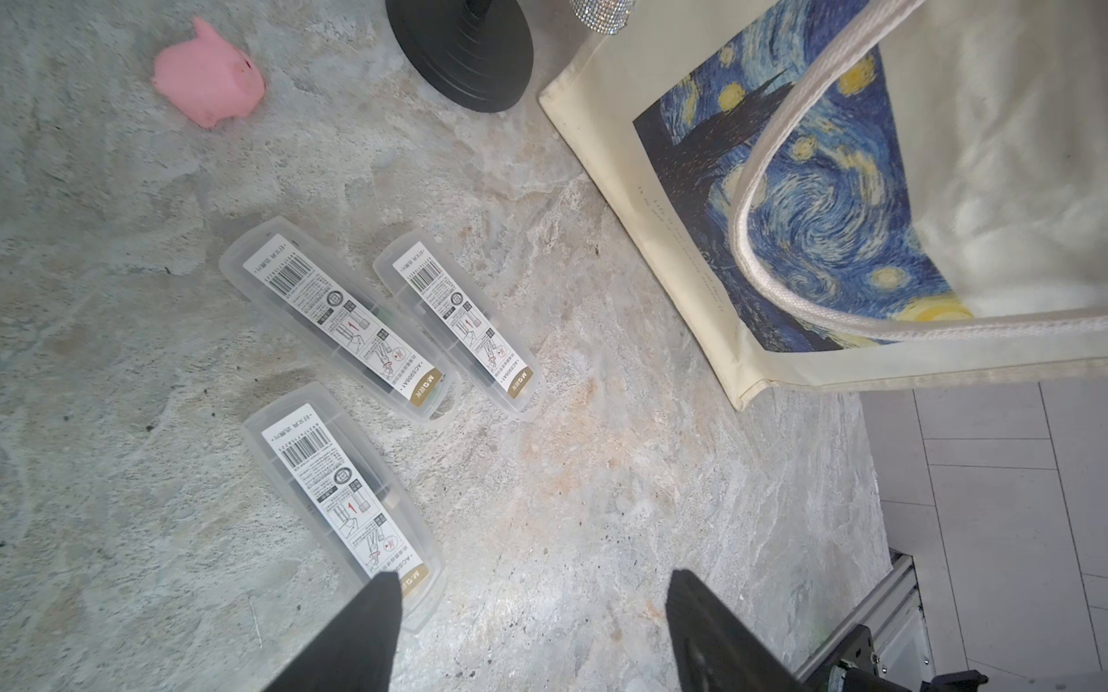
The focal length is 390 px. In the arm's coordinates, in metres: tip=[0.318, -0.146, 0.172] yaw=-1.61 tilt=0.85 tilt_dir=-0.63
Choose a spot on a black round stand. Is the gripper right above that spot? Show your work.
Black round stand: pixel (463, 41)
Spot straight below the gripper: (398, 510)
Offset right in the picture ≈ 0.020 m
Offset up in the picture ≈ 0.296 m
Picture right, in the arm's axes = (cos(yaw), sin(yaw)) = (cos(-1.61), sin(-1.61)) = (-0.039, -0.999)
Picture up, in the arm's axes = (-sin(yaw), cos(yaw)) = (0.999, -0.039)
Move = offset right × picture right + offset up × picture up = 0.020 × (-0.039, -0.999) + 0.296 × (0.999, -0.039) = (0.295, -0.032) m
New position = tip + move = (0.318, -0.146) + (0.295, -0.032) = (0.613, -0.178) m
Length of the move = √(0.295² + (-0.032)²) = 0.297 m
Lined up (within 0.02 m)? 0.297 ≥ 0.02, so no
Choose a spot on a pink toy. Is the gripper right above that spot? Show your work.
Pink toy: pixel (209, 80)
Spot straight below the gripper: (398, 510)
Offset right in the picture ≈ -0.105 m
Offset up in the picture ≈ 0.194 m
Picture right, in the arm's axes = (cos(yaw), sin(yaw)) = (cos(-1.61), sin(-1.61)) = (-0.039, -0.999)
Picture up, in the arm's axes = (-sin(yaw), cos(yaw)) = (0.999, -0.039)
Move = offset right × picture right + offset up × picture up = -0.105 × (-0.039, -0.999) + 0.194 × (0.999, -0.039) = (0.198, 0.097) m
New position = tip + move = (0.318, -0.146) + (0.198, 0.097) = (0.516, -0.049) m
Length of the move = √(0.198² + 0.097²) = 0.220 m
Lined up (within 0.02 m)? 0.220 ≥ 0.02, so no
